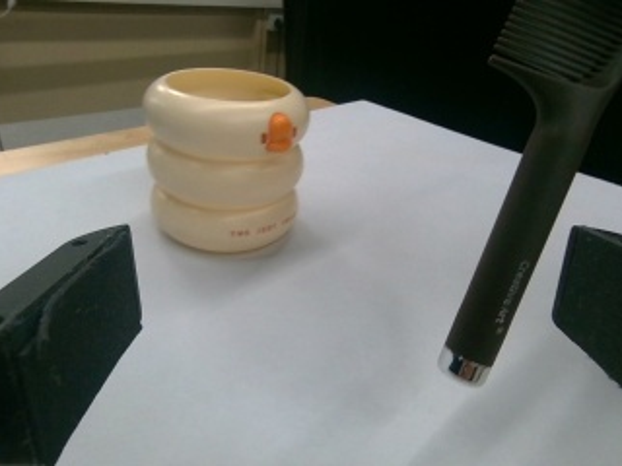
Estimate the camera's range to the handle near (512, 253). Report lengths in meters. 0.150 m
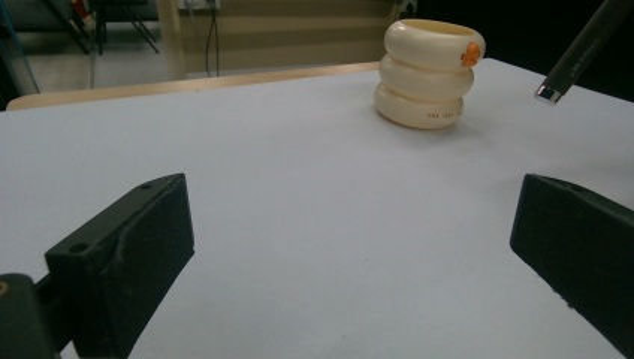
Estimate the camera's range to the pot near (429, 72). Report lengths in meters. 0.325 m
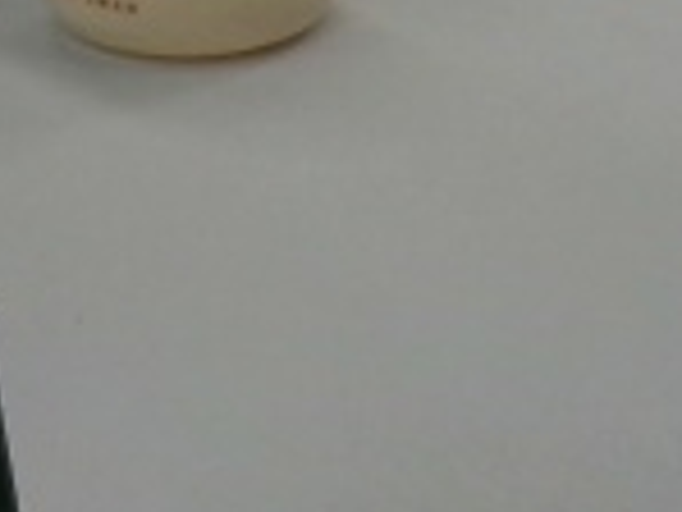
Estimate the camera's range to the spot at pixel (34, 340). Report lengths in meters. 0.219 m
